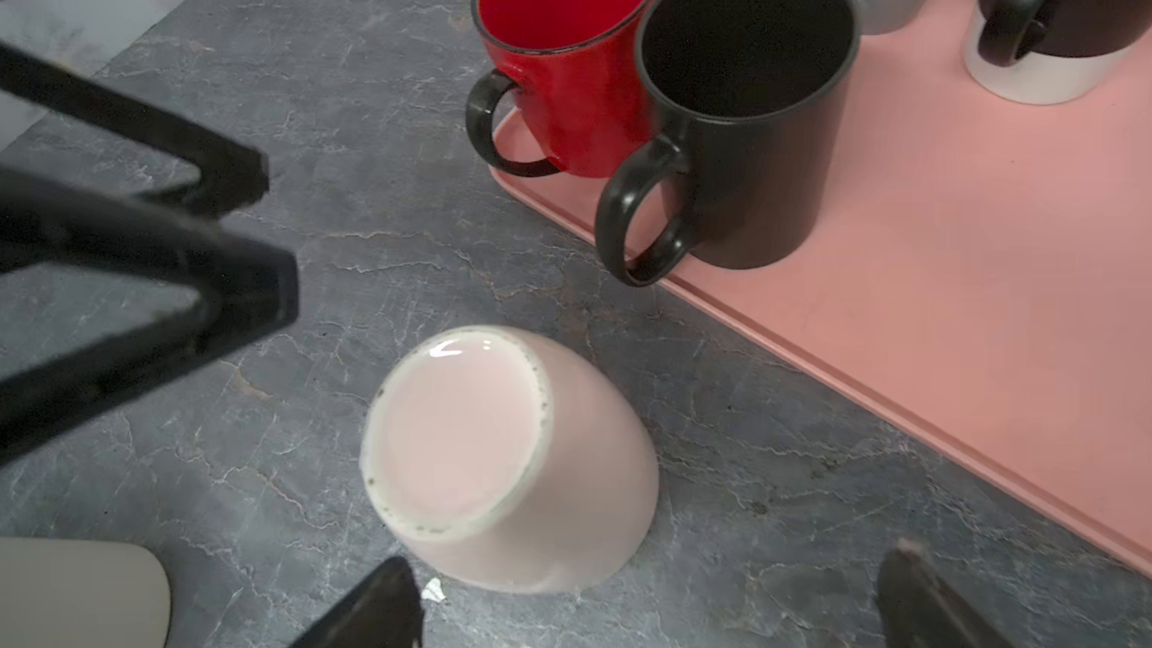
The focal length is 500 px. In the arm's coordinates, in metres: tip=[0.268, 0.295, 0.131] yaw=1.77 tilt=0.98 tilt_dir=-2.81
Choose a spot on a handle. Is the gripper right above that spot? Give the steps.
Handle: at (1016, 30)
Spot straight below the gripper: (697, 589)
Error right in the picture ≈ 0.142 m
Error up in the picture ≈ 0.183 m
Picture right, in the arm's axes = (cos(yaw), sin(yaw)) = (cos(1.77), sin(1.77)) = (-0.198, 0.980)
Picture up, in the arm's axes = (-sin(yaw), cos(yaw)) = (-0.980, -0.198)
Move = error right × picture right + error up × picture up = 0.142 × (-0.198, 0.980) + 0.183 × (-0.980, -0.198) = (-0.207, 0.103) m
New position = tip + move = (0.268, 0.295) + (-0.207, 0.103) = (0.061, 0.398) m
Length of the move = √((-0.207)² + 0.103²) = 0.231 m
Lined up (within 0.02 m)? 0.231 ≥ 0.02, so no
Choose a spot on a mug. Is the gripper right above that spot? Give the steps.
Mug: at (747, 43)
Spot straight below the gripper: (697, 589)
Error right in the picture ≈ 0.038 m
Error up in the picture ≈ 0.195 m
Picture right, in the arm's axes = (cos(yaw), sin(yaw)) = (cos(1.77), sin(1.77)) = (-0.198, 0.980)
Picture up, in the arm's axes = (-sin(yaw), cos(yaw)) = (-0.980, -0.198)
Move = error right × picture right + error up × picture up = 0.038 × (-0.198, 0.980) + 0.195 × (-0.980, -0.198) = (-0.199, -0.001) m
New position = tip + move = (0.268, 0.295) + (-0.199, -0.001) = (0.069, 0.294) m
Length of the move = √((-0.199)² + (-0.001)²) = 0.199 m
Lined up (within 0.02 m)? 0.199 ≥ 0.02, so no
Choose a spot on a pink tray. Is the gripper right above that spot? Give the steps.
Pink tray: at (1060, 285)
Spot straight below the gripper: (697, 589)
Error right in the picture ≈ 0.166 m
Error up in the picture ≈ 0.110 m
Picture right, in the arm's axes = (cos(yaw), sin(yaw)) = (cos(1.77), sin(1.77)) = (-0.198, 0.980)
Picture up, in the arm's axes = (-sin(yaw), cos(yaw)) = (-0.980, -0.198)
Move = error right × picture right + error up × picture up = 0.166 × (-0.198, 0.980) + 0.110 × (-0.980, -0.198) = (-0.141, 0.141) m
New position = tip + move = (0.268, 0.295) + (-0.141, 0.141) = (0.127, 0.436) m
Length of the move = √((-0.141)² + 0.141²) = 0.199 m
Lined up (within 0.02 m)? 0.199 ≥ 0.02, so no
